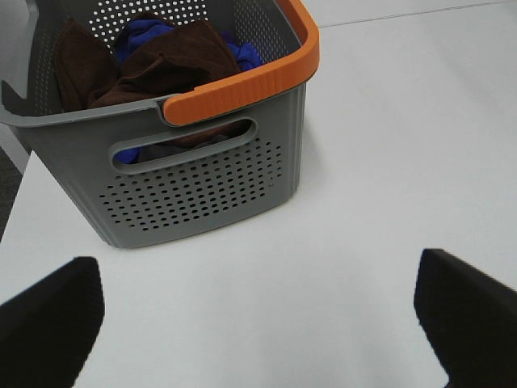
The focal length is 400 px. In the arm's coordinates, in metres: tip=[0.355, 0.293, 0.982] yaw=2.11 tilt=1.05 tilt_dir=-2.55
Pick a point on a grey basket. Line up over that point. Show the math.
Grey basket: at (203, 190)
Where the gripper would land: below the picture
Gap right in the picture ≈ -0.062 m
Gap up in the picture ≈ 0.176 m
Picture right, in the arm's axes = (cos(yaw), sin(yaw)) = (cos(2.11), sin(2.11)) = (-0.513, 0.858)
Picture up, in the arm's axes = (-sin(yaw), cos(yaw)) = (-0.858, -0.513)
Move = gap right × picture right + gap up × picture up = -0.062 × (-0.513, 0.858) + 0.176 × (-0.858, -0.513) = (-0.119, -0.143) m
Target = tip + move = (0.355, 0.293) + (-0.119, -0.143) = (0.236, 0.150) m
Length of the move = √((-0.119)² + (-0.143)²) = 0.186 m
Already lined up (within 0.02 m)? 0.186 ≥ 0.02, so no
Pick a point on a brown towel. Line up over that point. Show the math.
Brown towel: at (166, 61)
Where the gripper would land: below the picture
Gap right in the picture ≈ -0.112 m
Gap up in the picture ≈ 0.335 m
Picture right, in the arm's axes = (cos(yaw), sin(yaw)) = (cos(2.11), sin(2.11)) = (-0.513, 0.858)
Picture up, in the arm's axes = (-sin(yaw), cos(yaw)) = (-0.858, -0.513)
Move = gap right × picture right + gap up × picture up = -0.112 × (-0.513, 0.858) + 0.335 × (-0.858, -0.513) = (-0.230, -0.268) m
Target = tip + move = (0.355, 0.293) + (-0.230, -0.268) = (0.125, 0.025) m
Length of the move = √((-0.230)² + (-0.268)²) = 0.353 m
Already lined up (within 0.02 m)? 0.353 ≥ 0.02, so no
